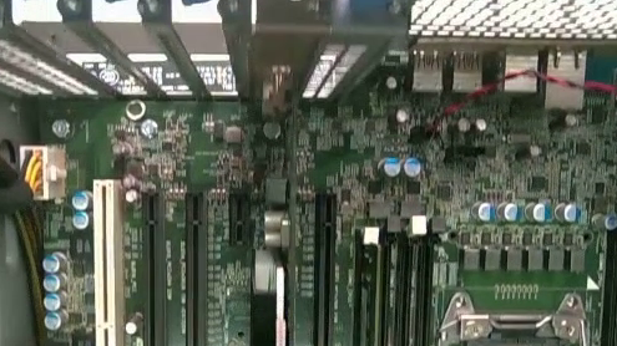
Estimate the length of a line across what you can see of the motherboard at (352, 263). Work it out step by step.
True size ≈ 27.6 cm
Edge pixels: (44, 241), (604, 281)
Size in the image = √((604 - 44)² + (281 - 241)²) = 561 px
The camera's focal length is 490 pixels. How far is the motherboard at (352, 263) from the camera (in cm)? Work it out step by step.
Depth = focal length · true size / size in the image = 490 · 27.6 / 561 = 24.1 cm
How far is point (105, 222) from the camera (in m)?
0.227
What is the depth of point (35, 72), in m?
0.177
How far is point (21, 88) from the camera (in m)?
0.202
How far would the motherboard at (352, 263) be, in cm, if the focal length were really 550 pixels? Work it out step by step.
Depth = focal length · true size / size in the image = 550 · 27.6 / 561 = 27.1 cm
